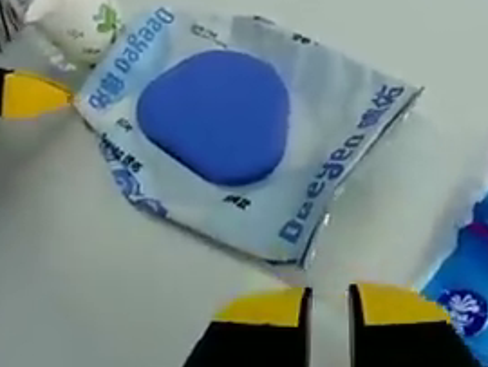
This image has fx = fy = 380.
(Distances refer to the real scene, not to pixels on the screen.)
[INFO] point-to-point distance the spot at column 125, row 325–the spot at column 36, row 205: 12.9 cm
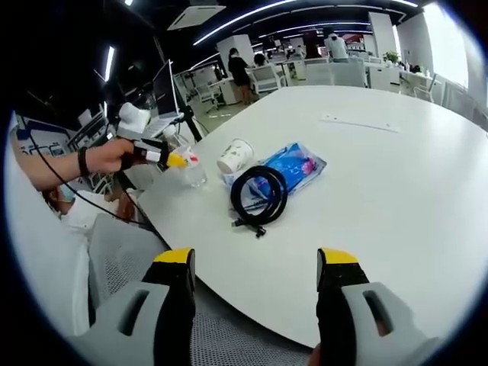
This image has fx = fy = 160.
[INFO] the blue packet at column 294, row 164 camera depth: 33.1 cm
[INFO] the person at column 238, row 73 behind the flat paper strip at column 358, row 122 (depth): 263.9 cm
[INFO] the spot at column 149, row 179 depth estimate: 153.5 cm
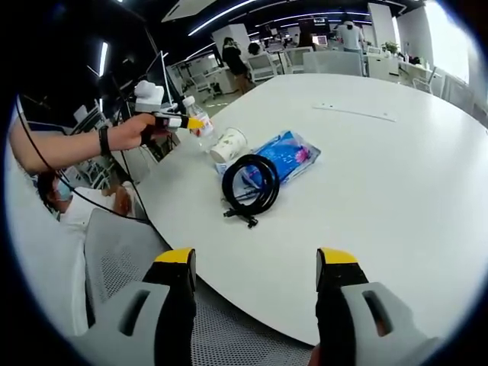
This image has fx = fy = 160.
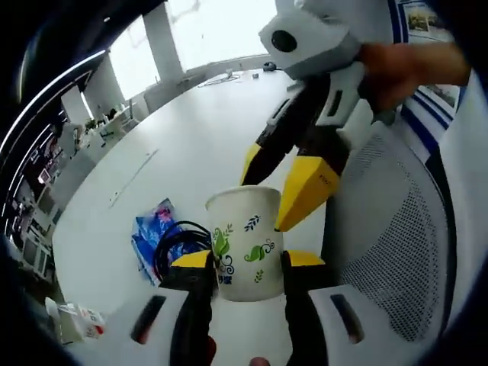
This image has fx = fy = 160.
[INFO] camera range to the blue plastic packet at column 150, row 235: 24.3 cm
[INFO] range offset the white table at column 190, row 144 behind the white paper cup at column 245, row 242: 40.5 cm
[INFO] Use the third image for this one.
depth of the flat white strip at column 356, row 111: 41.7 cm
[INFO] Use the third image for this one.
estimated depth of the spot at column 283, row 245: 22.4 cm
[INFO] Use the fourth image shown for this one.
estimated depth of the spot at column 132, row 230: 25.6 cm
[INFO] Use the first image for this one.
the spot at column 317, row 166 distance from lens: 16.8 cm
